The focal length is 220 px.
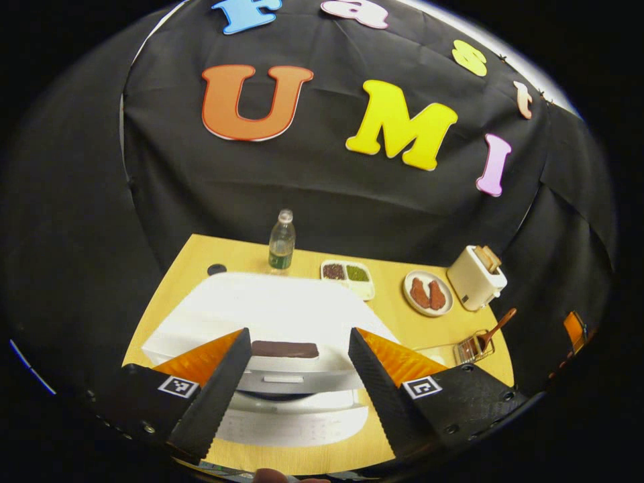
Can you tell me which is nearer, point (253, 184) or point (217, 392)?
point (217, 392)

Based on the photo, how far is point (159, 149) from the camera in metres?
0.432

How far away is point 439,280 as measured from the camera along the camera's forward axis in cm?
62.6

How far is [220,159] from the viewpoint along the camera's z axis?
51.9cm

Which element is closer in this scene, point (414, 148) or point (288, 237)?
point (288, 237)

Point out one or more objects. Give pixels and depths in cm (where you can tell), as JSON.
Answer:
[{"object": "dark bar", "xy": [284, 349]}, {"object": "white rice cooker", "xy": [276, 315]}, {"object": "bottle", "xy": [282, 241], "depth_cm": 44.4}]

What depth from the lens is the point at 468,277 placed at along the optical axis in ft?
1.889

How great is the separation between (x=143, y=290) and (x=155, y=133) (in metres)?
0.644

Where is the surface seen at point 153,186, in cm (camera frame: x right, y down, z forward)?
(-53.6, -20.5, 50.8)

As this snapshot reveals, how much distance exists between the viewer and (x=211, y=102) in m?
0.405

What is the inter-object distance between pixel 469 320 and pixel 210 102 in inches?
42.22

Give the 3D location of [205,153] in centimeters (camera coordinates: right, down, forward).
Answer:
(-32.5, -28.6, 49.6)

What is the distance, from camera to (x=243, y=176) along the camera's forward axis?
56.7 centimetres

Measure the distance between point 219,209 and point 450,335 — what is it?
2.707 ft

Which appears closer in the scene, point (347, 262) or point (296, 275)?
point (296, 275)

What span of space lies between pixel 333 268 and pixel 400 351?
0.487 m

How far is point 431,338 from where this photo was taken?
461mm

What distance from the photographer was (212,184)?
1.837 feet
